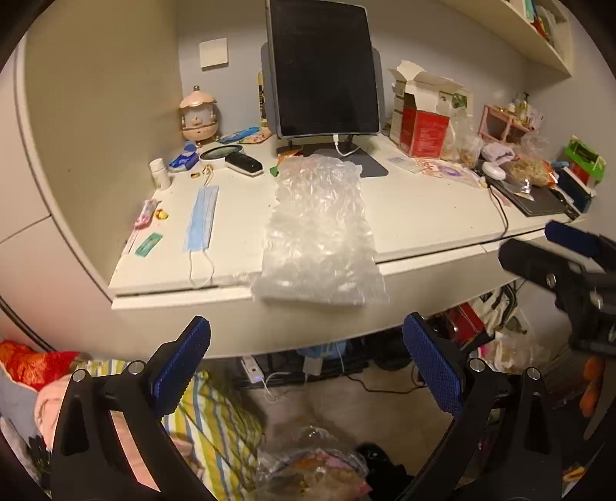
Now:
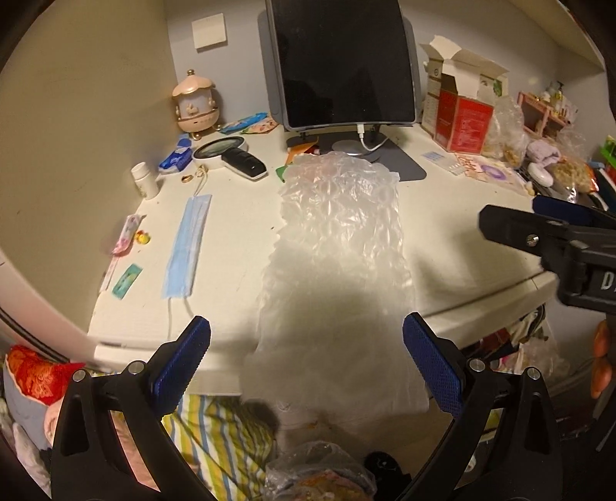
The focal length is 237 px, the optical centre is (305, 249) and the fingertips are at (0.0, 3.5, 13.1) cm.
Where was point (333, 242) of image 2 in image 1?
[314, 212]
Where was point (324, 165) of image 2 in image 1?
[307, 162]
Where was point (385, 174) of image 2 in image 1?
[352, 166]
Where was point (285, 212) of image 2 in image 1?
[279, 194]
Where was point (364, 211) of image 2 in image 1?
[336, 191]
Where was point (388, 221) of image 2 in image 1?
[353, 196]
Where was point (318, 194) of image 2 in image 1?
[303, 180]
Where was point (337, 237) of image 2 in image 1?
[317, 209]
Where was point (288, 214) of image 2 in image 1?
[281, 195]
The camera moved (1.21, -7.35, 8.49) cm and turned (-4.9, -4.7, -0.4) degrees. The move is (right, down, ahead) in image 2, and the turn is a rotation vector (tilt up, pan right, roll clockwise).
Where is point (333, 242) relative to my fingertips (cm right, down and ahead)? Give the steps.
Same point in image 1: (314, 212)
Lens distortion: small
With the camera's turn undone = (314, 212) rotated by (4.9, 4.7, 0.4) degrees = (334, 191)
Parallax in y = 191 − 242 = -51 px
Pixels from centre = 191 − 249 = -58 px
Depth = (focal length × move down − pixels from centre × move ahead) / parallax = (237 × (-7.35) − (-58) × 8.49) / (-51) = (-1741.95 − (-492.42)) / (-51) = -1249.53 / (-51) = 24.5 cm
Right of the camera = (x − centre x) × depth / focal length = (333 − 305) × 24.5 / 237 = 2.9 cm
Down from the camera = (y − centre y) × depth / focal length = (242 − 249) × 24.5 / 237 = -0.7 cm
From the fingertips = (right, down, depth) − fingertips = (2.9, -0.7, 24.5) − (0.0, 3.5, 13.1) = (2.9, -4.2, 11.4) cm
If I closed now, would that point be between the fingertips? no
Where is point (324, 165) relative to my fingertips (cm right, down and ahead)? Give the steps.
Same point in image 1: (307, 162)
Lens distortion: too large to triangulate
Depth ≈ 26.1 cm
Right of the camera ≈ 2.1 cm
Down from the camera ≈ -9.7 cm
From the fingertips = (right, down, depth) − fingertips = (2.1, -9.7, 26.1) − (0.0, 3.5, 13.1) = (2.1, -13.2, 13.0) cm
If I closed now, would that point be between the fingertips? no
